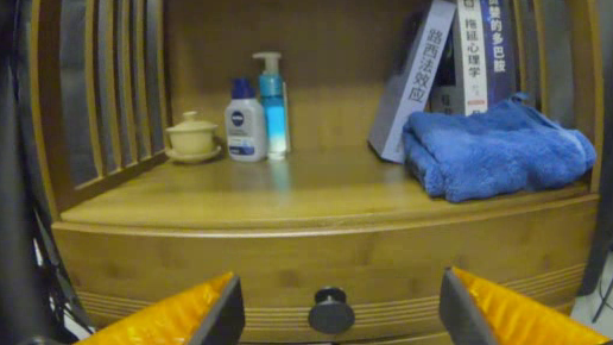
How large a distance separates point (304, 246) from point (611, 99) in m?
0.852

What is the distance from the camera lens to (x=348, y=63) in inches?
24.63

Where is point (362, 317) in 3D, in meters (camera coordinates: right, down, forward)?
(0.048, 0.152, 0.331)

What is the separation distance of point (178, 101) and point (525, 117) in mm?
545

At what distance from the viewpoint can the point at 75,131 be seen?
2.298 feet

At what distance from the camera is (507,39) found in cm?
43.9

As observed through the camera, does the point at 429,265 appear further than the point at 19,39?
No

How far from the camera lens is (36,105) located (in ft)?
1.011

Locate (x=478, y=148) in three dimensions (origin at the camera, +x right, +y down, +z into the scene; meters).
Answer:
(0.150, -0.022, 0.317)

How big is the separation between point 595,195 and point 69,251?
519 mm

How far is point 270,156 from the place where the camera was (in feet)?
1.947

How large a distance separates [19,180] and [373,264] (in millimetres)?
704

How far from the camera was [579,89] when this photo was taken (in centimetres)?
31.2

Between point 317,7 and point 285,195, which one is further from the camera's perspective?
point 317,7

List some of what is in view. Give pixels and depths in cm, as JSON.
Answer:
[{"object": "countertop", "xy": [289, 193], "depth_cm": 40.4}, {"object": "small lidded cup", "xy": [193, 137], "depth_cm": 56.6}, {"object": "folded blue towel", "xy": [498, 152], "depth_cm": 30.9}, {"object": "round dark knob", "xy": [330, 309], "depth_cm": 29.1}]

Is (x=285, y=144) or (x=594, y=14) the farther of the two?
(x=285, y=144)

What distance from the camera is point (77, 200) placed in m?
0.371

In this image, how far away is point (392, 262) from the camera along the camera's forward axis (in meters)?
0.317
